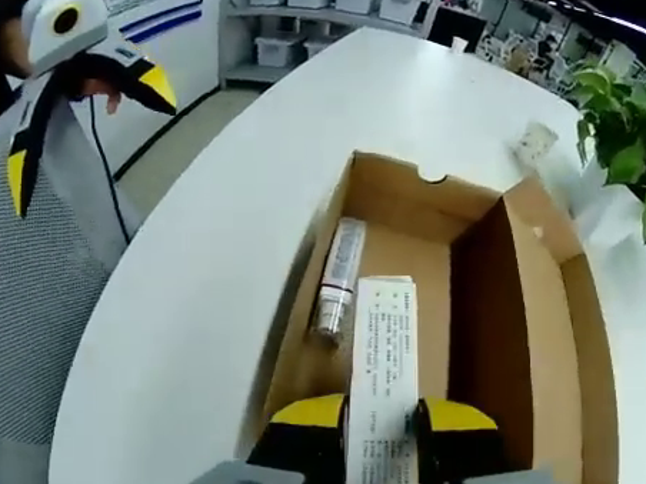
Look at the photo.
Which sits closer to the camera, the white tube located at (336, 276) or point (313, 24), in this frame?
white tube located at (336, 276)
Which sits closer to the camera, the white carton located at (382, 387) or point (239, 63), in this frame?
white carton located at (382, 387)
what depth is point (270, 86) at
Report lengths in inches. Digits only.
88.7
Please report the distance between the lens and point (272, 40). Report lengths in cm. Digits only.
197.7
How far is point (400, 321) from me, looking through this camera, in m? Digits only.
0.119
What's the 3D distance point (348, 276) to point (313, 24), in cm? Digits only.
299.6
